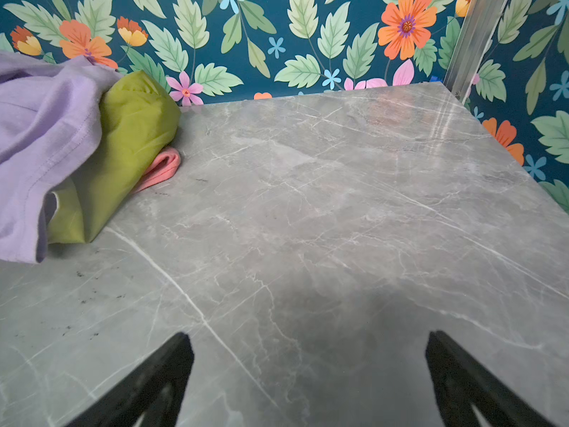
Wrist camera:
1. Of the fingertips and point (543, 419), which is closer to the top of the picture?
The fingertips
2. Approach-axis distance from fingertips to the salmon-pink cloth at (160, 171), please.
0.209 m
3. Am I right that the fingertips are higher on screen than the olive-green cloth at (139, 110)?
No
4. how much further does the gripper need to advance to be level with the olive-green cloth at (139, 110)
0.234 m
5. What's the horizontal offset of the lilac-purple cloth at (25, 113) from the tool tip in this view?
Left by 0.277 m
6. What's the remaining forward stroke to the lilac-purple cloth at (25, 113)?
0.192 m
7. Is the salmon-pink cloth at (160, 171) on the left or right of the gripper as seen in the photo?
Left
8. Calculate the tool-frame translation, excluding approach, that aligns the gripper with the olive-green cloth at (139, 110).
Left by 0.191 m / up by 0.056 m
